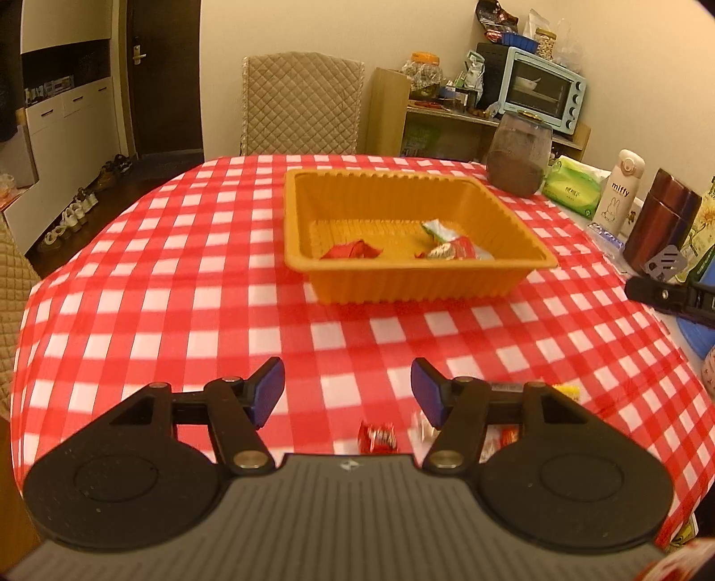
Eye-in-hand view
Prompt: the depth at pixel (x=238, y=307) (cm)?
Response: Its depth is about 29.8 cm.

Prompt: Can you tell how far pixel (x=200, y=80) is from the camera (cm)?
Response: I'd say 108.9 cm.

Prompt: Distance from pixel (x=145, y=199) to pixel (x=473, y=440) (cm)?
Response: About 54.5 cm apart.

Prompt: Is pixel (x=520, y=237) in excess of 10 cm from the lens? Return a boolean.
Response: true

